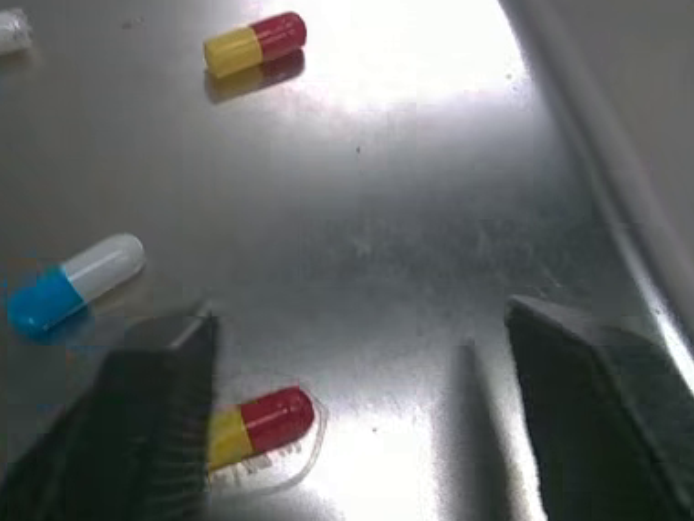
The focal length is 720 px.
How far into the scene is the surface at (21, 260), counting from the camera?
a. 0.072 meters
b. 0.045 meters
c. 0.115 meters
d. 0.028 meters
c. 0.115 meters
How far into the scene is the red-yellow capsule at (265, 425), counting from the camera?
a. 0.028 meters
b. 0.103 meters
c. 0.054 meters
b. 0.103 meters
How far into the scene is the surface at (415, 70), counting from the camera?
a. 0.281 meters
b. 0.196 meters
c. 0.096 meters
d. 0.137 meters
d. 0.137 meters
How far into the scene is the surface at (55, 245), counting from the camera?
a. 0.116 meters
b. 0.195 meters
a. 0.116 meters
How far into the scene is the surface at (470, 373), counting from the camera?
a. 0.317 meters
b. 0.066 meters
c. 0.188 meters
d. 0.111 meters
d. 0.111 meters
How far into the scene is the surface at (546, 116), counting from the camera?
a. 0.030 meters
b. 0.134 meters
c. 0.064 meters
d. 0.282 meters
b. 0.134 meters
